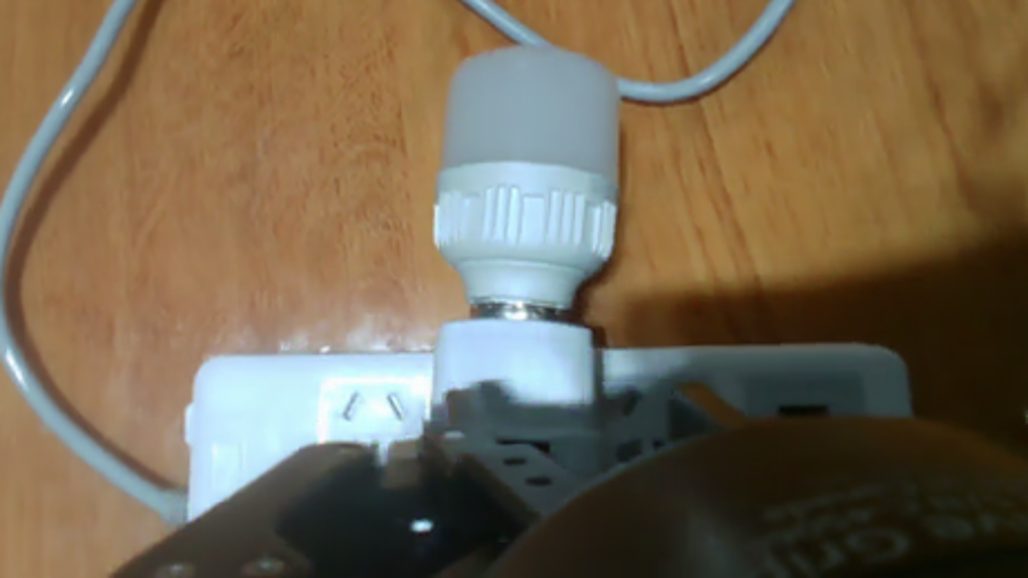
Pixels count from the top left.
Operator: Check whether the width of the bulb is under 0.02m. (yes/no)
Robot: no
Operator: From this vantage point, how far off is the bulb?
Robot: approx. 0.251m
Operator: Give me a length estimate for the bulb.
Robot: approx. 0.069m
